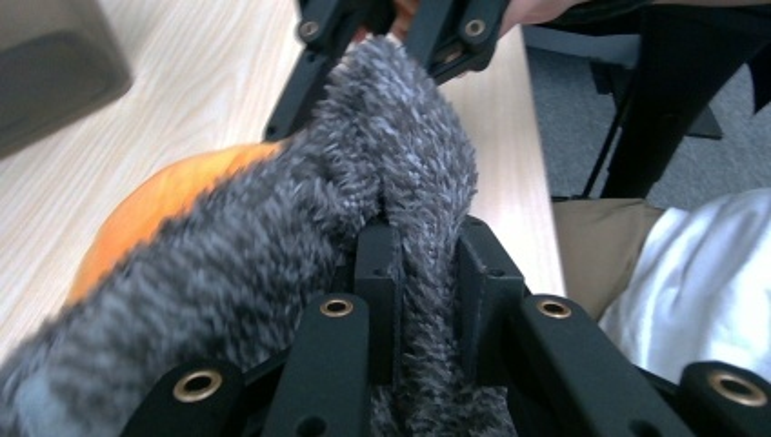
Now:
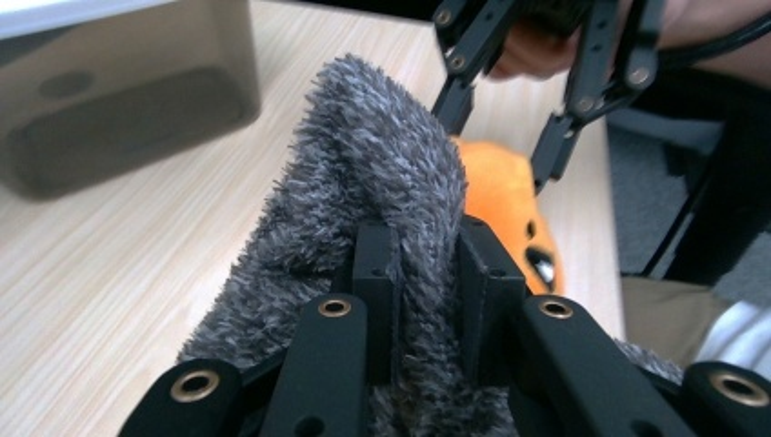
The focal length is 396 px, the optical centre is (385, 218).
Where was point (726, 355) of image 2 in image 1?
[662, 264]
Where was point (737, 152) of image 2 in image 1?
[657, 56]
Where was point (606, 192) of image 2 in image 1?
[533, 115]
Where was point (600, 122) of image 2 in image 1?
[521, 41]
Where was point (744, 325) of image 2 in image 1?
[676, 230]
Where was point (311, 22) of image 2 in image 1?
out of view
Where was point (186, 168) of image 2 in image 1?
[47, 158]
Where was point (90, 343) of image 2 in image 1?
out of view
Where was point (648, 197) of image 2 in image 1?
[581, 118]
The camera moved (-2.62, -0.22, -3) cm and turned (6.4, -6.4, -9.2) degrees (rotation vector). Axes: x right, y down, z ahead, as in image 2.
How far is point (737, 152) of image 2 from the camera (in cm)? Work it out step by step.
In image 1: (657, 56)
Lens distortion: small
With the camera's turn undone = (657, 56) rotated by (-6.4, 6.4, 9.2) degrees = (738, 144)
Disparity in y = 144 - 152 = -8 px, too small to triangulate
Depth by eye ~ 36.3 cm
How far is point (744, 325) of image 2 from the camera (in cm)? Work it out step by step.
In image 1: (676, 230)
Lens distortion: small
With the camera's turn undone = (676, 230) rotated by (-6.4, 6.4, 9.2) degrees = (746, 334)
Disparity in y = 334 - 325 = 9 px, too small to triangulate
Depth by eye ~ 32.3 cm
